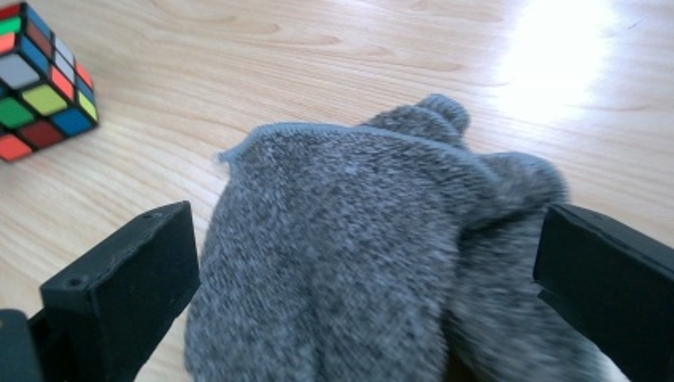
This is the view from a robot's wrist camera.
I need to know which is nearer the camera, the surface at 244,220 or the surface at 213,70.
The surface at 244,220 is closest.
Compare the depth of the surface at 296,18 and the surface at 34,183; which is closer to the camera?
The nearer one is the surface at 34,183.
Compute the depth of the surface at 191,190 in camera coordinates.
Its depth is about 0.183 m.
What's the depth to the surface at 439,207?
I'd estimate 0.124 m.
